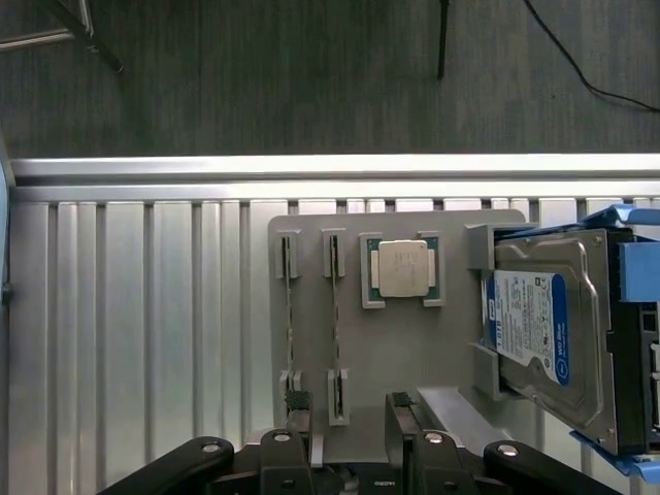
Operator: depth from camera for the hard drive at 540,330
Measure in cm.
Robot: about 23.2 centimeters
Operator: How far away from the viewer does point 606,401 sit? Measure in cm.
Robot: about 18.1 centimeters
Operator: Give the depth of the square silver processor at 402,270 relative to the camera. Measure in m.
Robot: about 0.312 meters
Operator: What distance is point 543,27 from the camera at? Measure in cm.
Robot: about 122.0 centimeters
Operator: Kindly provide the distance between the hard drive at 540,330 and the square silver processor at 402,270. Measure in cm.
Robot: about 10.8 centimeters
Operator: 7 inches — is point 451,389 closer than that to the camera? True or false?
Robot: false
